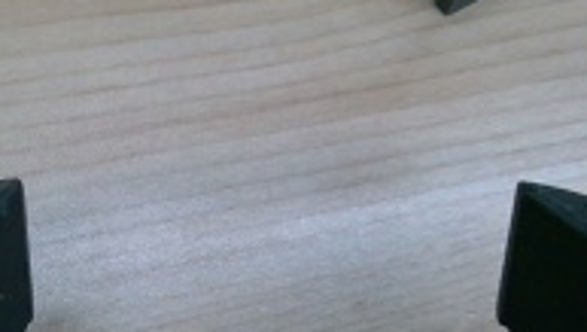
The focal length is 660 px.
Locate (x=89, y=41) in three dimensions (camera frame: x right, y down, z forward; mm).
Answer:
(-44, -27, 138)

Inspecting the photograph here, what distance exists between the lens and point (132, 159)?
0.127 meters

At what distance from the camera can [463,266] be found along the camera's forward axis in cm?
12.8

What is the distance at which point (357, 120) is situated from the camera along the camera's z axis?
14.0cm

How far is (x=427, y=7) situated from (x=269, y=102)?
1.84 inches

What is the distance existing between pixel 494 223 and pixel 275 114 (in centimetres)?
4.8

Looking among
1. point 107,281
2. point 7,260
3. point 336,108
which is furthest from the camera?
point 336,108

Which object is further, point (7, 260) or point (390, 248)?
point (390, 248)

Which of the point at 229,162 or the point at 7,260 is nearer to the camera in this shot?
the point at 7,260

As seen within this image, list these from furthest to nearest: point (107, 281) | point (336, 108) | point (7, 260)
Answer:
point (336, 108) > point (107, 281) > point (7, 260)

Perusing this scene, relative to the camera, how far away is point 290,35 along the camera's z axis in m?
0.148

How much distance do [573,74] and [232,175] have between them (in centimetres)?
8.0

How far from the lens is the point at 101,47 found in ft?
0.452

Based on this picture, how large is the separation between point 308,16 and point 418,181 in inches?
1.77

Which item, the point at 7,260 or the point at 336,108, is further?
the point at 336,108

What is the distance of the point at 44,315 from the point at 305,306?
46 mm

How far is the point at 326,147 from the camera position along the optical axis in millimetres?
136

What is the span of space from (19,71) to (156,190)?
0.040m

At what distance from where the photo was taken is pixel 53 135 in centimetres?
12.6

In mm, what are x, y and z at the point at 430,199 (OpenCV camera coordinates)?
(26, 7, 134)

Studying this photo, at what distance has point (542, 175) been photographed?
5.54 inches

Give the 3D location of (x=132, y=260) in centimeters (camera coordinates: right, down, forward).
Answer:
(-2.9, 1.7, 11.7)

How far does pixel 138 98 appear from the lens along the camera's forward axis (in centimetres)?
13.3
